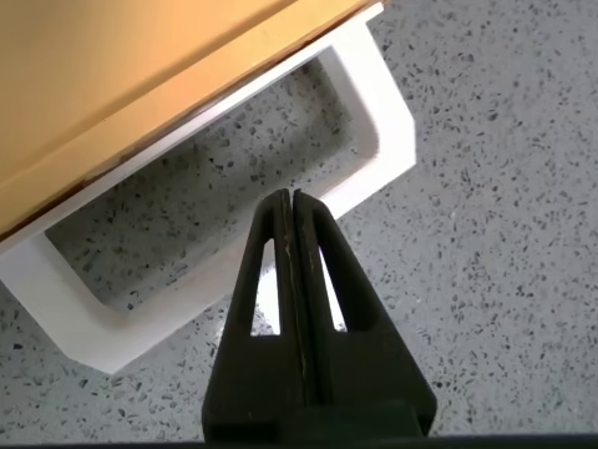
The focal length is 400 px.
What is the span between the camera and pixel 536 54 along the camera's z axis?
21.4 centimetres

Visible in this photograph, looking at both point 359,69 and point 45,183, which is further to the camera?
point 359,69

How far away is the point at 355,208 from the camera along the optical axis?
19.5cm

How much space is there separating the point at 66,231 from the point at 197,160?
62mm

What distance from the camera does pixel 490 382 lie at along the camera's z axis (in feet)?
0.77

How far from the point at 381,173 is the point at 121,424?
6.15 inches

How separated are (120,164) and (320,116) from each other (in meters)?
0.11

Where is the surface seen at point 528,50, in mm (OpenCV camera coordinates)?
(114, -87, 213)

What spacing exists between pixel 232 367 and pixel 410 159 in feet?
0.35

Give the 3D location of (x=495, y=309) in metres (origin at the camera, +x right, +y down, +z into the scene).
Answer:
(0.105, 0.046, 0.227)

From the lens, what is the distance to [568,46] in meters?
0.22

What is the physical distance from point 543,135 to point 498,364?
125 mm

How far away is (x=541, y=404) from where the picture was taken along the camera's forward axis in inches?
9.70

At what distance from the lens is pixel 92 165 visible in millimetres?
87

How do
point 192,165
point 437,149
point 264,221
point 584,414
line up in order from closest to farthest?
1. point 264,221
2. point 192,165
3. point 437,149
4. point 584,414

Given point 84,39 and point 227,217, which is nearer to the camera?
point 84,39

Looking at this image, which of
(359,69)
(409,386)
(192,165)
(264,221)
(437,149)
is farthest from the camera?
(437,149)

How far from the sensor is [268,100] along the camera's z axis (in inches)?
6.91

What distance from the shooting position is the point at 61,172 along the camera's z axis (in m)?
0.09

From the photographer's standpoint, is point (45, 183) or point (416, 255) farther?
point (416, 255)

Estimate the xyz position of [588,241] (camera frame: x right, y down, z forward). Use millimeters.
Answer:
(160, 9, 241)

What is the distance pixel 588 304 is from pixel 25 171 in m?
0.28

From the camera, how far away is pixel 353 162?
0.505ft
